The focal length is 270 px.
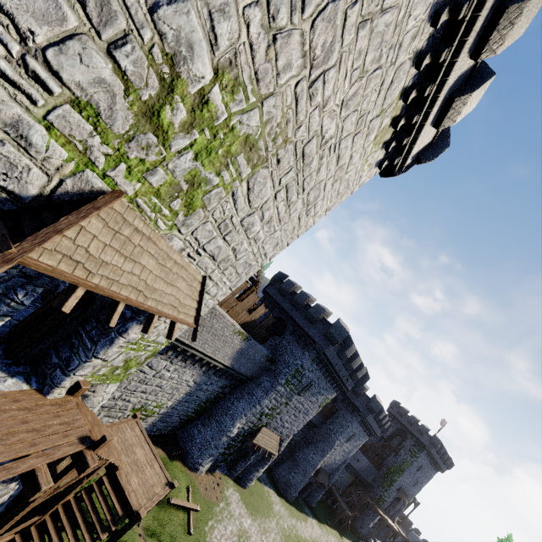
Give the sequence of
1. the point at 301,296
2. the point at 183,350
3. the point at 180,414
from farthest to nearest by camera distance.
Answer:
1. the point at 301,296
2. the point at 180,414
3. the point at 183,350

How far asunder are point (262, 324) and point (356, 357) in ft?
38.3

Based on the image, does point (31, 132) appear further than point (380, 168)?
No

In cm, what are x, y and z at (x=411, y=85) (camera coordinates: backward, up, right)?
(-816, 557, 422)

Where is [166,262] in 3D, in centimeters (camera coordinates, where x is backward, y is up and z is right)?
(-623, 18, -240)

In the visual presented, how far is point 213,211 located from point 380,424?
4491 cm

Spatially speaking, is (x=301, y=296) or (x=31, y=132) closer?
(x=31, y=132)

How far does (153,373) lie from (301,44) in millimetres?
16591

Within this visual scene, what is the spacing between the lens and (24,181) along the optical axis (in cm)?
344

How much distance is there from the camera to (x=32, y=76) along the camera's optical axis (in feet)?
9.23

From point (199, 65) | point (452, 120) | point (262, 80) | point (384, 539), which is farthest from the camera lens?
point (384, 539)

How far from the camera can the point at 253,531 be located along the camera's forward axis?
23.2 m

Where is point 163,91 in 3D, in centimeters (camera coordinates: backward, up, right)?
(-374, 247, -149)

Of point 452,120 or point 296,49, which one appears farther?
point 452,120

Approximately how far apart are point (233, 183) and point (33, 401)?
23.4 ft

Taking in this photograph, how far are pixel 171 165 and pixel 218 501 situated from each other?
88.3 ft

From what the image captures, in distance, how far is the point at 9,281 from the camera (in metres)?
4.29

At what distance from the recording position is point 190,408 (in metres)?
21.4

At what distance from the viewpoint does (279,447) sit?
1115 inches

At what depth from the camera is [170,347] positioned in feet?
49.9

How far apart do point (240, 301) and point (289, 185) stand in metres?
10.5

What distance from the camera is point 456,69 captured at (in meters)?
8.23

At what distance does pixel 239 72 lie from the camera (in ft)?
14.0
